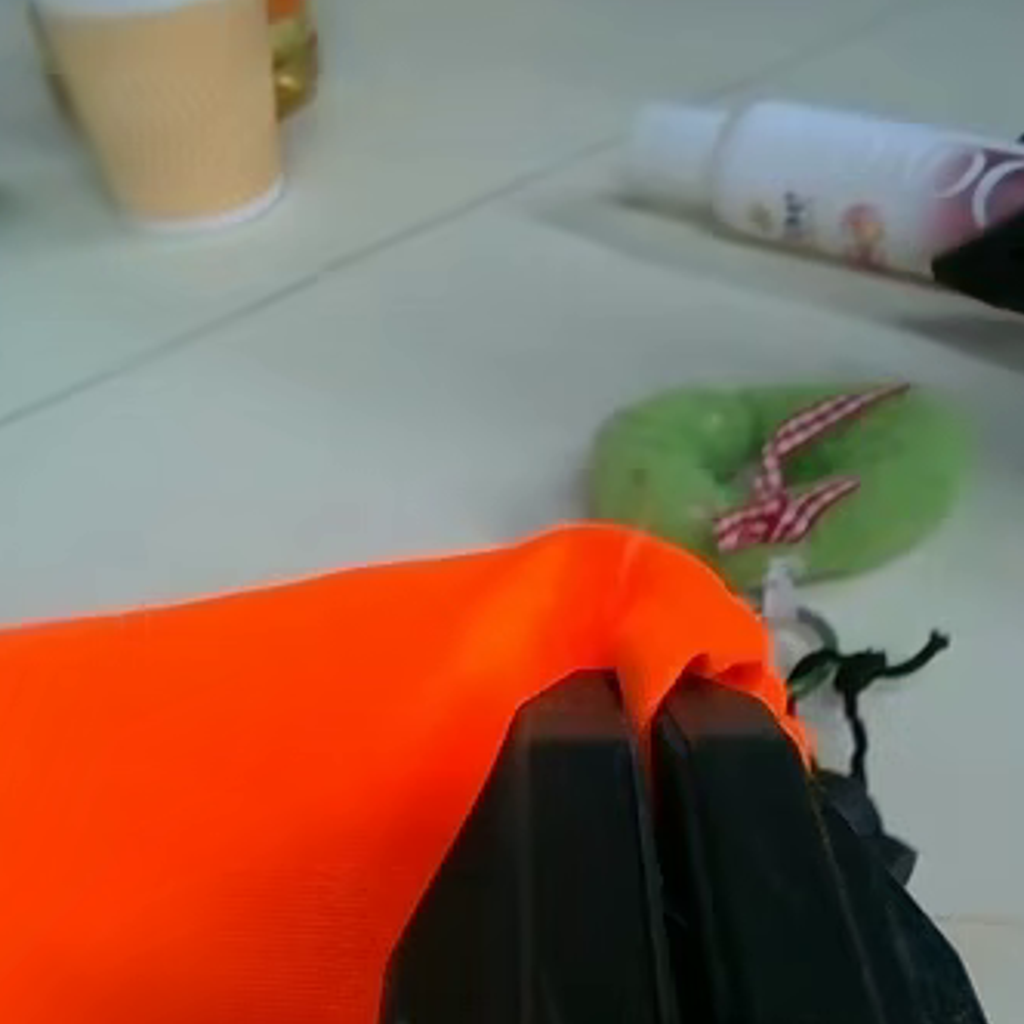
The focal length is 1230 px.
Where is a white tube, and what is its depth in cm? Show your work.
Location: (855, 186)
Endpoints: (864, 265), (891, 122)
Size in the image = √((891 − 864)² + (265 − 122)²) = 146 px
Actual size ≈ 3.7 cm
Depth = focal length × actual size ÷ size in the image = 1230 × 3.7 ÷ 146 = 31.2 cm
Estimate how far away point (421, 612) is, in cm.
12.1
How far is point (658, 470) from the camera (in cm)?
25.7
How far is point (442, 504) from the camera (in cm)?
27.0
